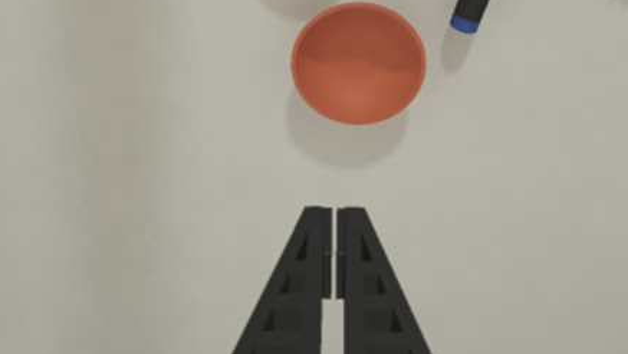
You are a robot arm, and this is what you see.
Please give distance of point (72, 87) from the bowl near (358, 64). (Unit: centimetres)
20.2
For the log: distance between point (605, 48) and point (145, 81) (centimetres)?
31.4
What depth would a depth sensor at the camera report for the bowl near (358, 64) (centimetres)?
41.5
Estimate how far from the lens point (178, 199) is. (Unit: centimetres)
50.1
